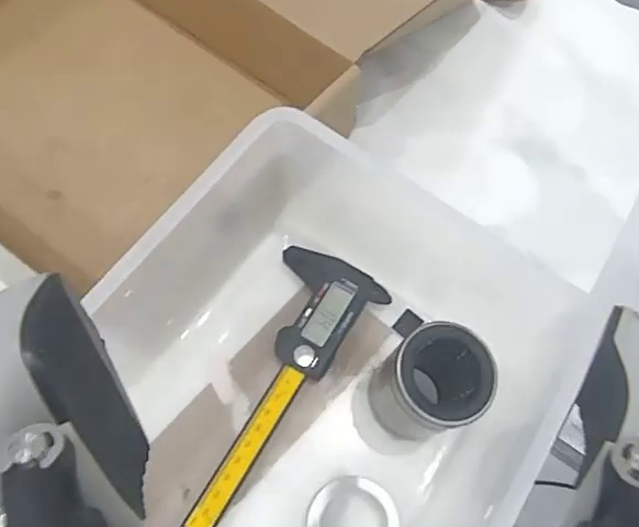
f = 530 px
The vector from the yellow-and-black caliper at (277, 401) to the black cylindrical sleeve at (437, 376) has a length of 91 mm.
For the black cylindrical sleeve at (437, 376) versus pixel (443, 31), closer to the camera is the black cylindrical sleeve at (437, 376).
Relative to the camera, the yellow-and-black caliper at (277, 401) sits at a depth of 295 mm.
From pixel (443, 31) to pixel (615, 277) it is 957 mm.
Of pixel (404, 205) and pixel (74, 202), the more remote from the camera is pixel (74, 202).
